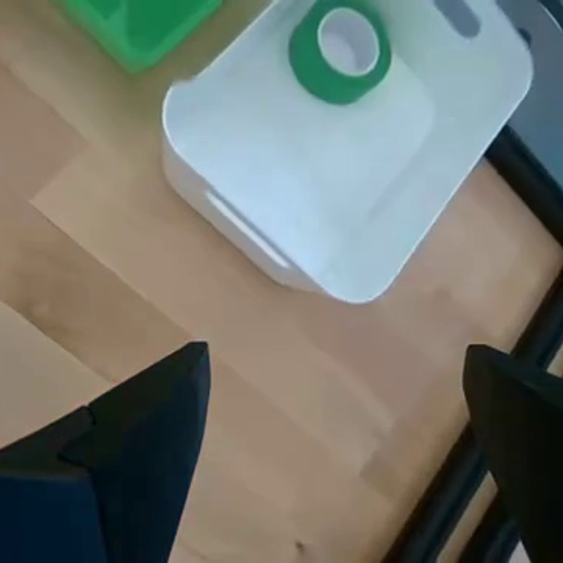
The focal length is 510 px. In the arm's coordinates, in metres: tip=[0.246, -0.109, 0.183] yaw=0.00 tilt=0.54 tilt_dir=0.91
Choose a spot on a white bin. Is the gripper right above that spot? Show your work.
White bin: at (322, 180)
Spot straight below the gripper: (193, 329)
Gap right in the image ≈ 0.081 m
Gap up in the image ≈ 0.096 m
Image right, in the arm's axes = (cos(yaw), sin(yaw)) = (cos(0.00), sin(0.00)) = (1.000, 0.000)
Image up, in the arm's axes = (-sin(yaw), cos(yaw)) = (0.000, 1.000)
Move = gap right × image right + gap up × image up = 0.081 × (1.000, 0.000) + 0.096 × (0.000, 1.000) = (0.081, 0.096) m
New position = tip + move = (0.246, -0.109) + (0.081, 0.096) = (0.327, -0.013) m
Length of the move = √(0.081² + 0.096²) = 0.126 m
Lined up (within 0.02 m)? 0.126 ≥ 0.02, so no
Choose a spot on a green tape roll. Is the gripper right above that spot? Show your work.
Green tape roll: at (340, 46)
Spot straight below the gripper: (193, 329)
Gap right in the image ≈ 0.084 m
Gap up in the image ≈ 0.178 m
Image right, in the arm's axes = (cos(yaw), sin(yaw)) = (cos(0.00), sin(0.00)) = (1.000, 0.000)
Image up, in the arm's axes = (-sin(yaw), cos(yaw)) = (0.000, 1.000)
Move = gap right × image right + gap up × image up = 0.084 × (1.000, 0.000) + 0.178 × (0.000, 1.000) = (0.084, 0.178) m
New position = tip + move = (0.246, -0.109) + (0.084, 0.178) = (0.330, 0.069) m
Length of the move = √(0.084² + 0.178²) = 0.197 m
Lined up (within 0.02 m)? 0.197 ≥ 0.02, so no
